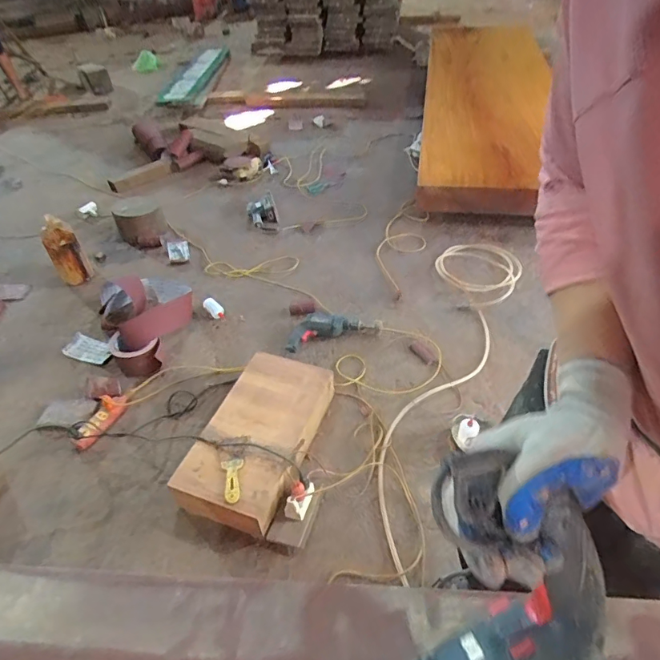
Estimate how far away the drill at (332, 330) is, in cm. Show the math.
Edges: (285, 349), (380, 323)
True size ≈ 38.9 cm
Size in pixels = √((380 - 285)² + (349 - 323)²) = 98 px
Focal length ≈ 460 px
Depth = focal length × true size / size in pixels = 460 × 38.9 / 98 = 182.6 cm
